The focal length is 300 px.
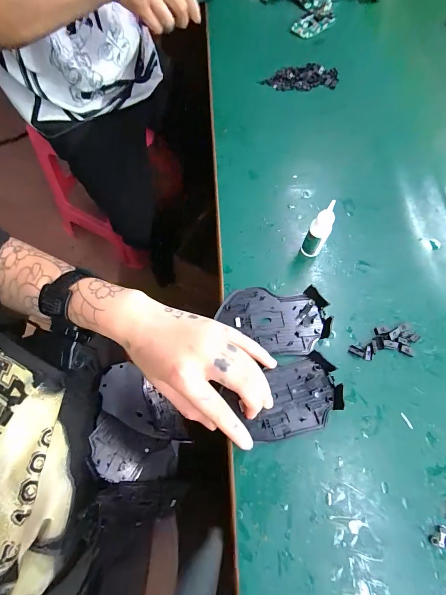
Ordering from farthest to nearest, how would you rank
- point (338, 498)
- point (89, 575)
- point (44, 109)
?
point (44, 109), point (89, 575), point (338, 498)

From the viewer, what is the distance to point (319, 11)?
58.2cm

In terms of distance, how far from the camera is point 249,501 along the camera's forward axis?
0.797 ft

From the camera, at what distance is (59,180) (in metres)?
1.02

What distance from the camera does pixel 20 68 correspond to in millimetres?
617

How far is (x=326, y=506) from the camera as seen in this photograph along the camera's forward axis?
24.3 cm

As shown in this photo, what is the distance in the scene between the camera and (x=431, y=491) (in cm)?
25.0

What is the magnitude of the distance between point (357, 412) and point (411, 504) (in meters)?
0.08

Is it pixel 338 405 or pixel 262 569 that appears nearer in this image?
pixel 262 569

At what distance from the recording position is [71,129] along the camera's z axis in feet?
2.31

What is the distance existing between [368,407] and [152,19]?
627mm

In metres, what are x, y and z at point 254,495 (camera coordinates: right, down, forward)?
(0.027, 0.167, 0.245)

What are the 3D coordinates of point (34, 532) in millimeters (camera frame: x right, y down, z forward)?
(-160, 200, 244)

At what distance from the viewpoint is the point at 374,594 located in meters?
0.22

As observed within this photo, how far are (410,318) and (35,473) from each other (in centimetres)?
39.2

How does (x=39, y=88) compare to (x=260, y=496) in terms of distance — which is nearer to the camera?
(x=260, y=496)

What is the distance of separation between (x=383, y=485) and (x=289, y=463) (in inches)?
3.22

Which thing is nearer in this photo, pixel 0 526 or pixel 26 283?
pixel 0 526

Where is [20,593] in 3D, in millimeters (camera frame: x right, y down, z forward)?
(-176, 257, 247)

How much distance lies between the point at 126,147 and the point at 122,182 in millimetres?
86

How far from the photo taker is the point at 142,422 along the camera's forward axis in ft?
1.10

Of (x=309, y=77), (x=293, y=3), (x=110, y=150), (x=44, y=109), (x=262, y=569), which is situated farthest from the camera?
(x=110, y=150)

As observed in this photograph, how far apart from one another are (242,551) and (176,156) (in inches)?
32.81
